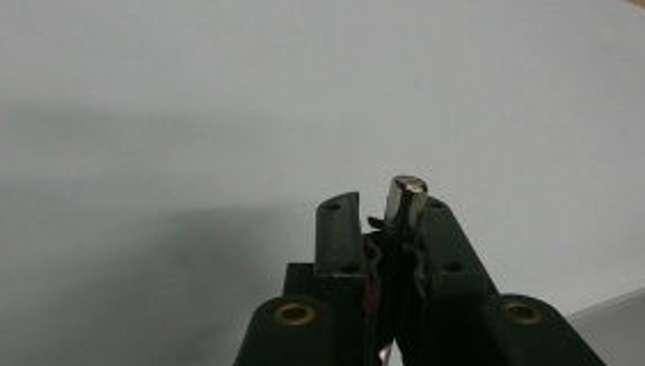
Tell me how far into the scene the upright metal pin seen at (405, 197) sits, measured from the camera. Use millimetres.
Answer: 85 mm
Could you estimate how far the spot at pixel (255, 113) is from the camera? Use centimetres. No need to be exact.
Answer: 15 cm
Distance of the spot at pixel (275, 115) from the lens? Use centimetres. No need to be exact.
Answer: 15 cm
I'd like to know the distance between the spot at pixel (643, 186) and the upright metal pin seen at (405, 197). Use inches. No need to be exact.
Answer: 9 in
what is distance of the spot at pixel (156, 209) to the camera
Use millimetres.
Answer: 120 mm
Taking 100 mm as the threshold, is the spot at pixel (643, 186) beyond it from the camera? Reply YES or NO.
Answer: YES
